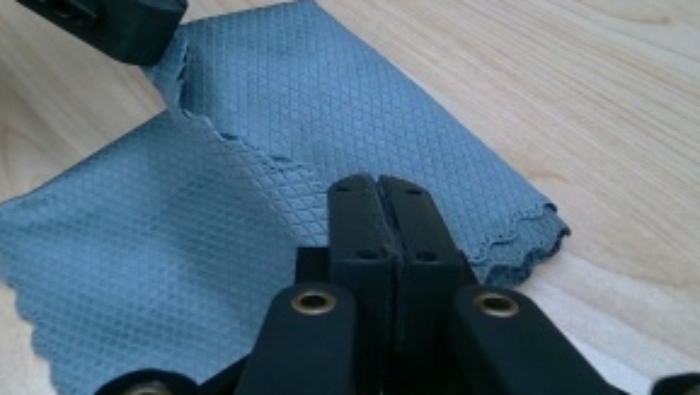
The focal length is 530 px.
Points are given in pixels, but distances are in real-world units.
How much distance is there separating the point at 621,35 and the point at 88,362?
220 mm

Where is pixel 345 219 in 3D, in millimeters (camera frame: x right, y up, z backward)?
(-1, -4, -85)

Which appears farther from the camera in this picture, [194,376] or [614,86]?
[614,86]

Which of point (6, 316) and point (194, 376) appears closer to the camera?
point (194, 376)

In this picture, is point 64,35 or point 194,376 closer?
point 194,376

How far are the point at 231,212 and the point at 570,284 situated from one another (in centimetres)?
10.2

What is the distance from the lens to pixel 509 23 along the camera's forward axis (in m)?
0.218

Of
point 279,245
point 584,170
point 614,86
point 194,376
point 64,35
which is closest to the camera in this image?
point 194,376

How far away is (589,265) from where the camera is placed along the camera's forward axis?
0.507ft

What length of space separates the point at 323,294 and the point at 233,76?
12.0cm

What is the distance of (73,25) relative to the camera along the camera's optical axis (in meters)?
0.140

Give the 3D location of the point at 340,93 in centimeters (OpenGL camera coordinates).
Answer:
(-0.3, 3.3, -16.7)

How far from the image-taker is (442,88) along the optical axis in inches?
7.80

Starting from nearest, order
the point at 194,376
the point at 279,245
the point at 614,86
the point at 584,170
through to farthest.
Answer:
the point at 194,376, the point at 279,245, the point at 584,170, the point at 614,86

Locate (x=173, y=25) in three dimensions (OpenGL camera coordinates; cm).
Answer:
(-5.0, 4.9, -14.8)

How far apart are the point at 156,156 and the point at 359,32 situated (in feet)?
0.321

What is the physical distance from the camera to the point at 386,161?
0.492 feet

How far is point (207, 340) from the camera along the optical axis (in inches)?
5.39

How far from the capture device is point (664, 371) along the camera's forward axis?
0.136 metres

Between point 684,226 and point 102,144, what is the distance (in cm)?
19.5

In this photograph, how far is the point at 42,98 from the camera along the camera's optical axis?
8.04 inches

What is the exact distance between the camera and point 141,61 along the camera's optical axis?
15.2cm

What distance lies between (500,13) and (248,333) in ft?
0.547
